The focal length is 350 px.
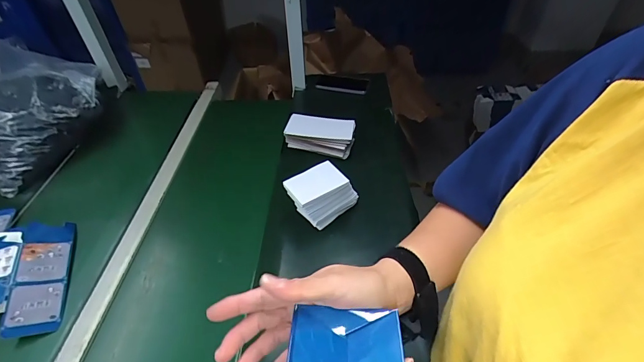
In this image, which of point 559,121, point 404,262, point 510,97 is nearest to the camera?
point 559,121

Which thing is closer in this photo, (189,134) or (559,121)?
(559,121)

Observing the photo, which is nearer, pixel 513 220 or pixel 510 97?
pixel 513 220

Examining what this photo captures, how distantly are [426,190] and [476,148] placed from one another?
4.418 ft

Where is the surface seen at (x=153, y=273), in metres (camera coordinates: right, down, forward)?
(-0.313, 0.171, 0.642)

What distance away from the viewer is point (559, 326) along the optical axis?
193 millimetres

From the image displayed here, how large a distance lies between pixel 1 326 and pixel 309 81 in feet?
2.88

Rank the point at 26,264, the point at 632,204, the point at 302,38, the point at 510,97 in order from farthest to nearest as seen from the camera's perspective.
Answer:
the point at 510,97, the point at 302,38, the point at 26,264, the point at 632,204

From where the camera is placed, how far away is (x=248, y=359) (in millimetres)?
285

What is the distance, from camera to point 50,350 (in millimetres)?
544

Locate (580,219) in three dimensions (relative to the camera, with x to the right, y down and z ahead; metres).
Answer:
(0.152, 0.023, 0.204)

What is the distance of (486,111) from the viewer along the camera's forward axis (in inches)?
60.05

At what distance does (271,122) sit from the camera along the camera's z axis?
3.446ft

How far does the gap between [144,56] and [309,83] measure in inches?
51.02

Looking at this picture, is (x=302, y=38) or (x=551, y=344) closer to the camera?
(x=551, y=344)

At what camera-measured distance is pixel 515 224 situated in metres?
0.23

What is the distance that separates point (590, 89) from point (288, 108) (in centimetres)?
86.8

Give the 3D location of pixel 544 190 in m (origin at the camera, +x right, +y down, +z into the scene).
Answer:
(0.145, 0.006, 0.225)

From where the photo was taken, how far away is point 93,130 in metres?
0.88

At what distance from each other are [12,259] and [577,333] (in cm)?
80.7

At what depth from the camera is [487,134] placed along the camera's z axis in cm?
33.8

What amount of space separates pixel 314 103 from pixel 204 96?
33.1 cm

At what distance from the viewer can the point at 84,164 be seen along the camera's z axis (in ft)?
2.93
